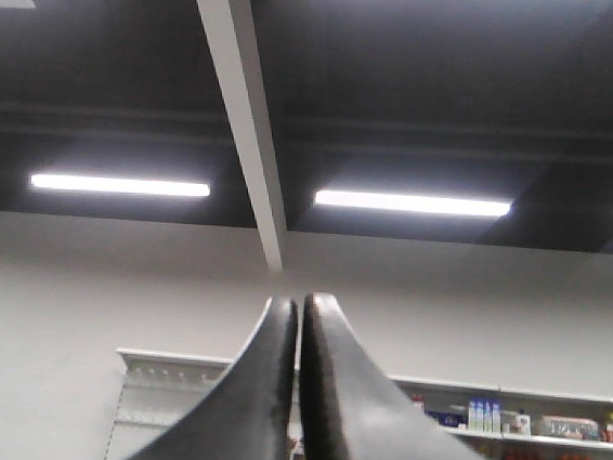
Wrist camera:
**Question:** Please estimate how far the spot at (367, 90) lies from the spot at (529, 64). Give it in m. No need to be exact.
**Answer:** About 1.0 m, straight-line.

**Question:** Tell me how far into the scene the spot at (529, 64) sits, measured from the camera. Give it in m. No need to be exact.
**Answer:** Its depth is about 3.2 m.

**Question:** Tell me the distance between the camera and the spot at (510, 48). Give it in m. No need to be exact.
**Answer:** Maybe 3.1 m.

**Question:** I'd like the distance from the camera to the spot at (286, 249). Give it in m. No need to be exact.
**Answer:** About 4.8 m from the camera.

